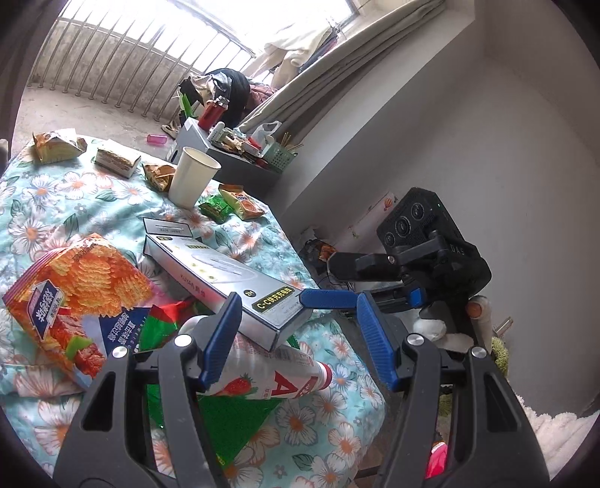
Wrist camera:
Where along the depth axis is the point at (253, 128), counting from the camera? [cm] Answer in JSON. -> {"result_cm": 129.9}
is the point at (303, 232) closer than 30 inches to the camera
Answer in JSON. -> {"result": false}
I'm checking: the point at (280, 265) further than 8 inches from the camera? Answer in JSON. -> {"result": true}
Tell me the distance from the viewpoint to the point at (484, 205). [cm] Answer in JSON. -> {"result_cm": 133.9}
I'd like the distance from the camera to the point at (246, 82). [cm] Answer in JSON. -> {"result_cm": 135.0}
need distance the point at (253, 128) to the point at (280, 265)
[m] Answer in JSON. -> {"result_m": 1.166}
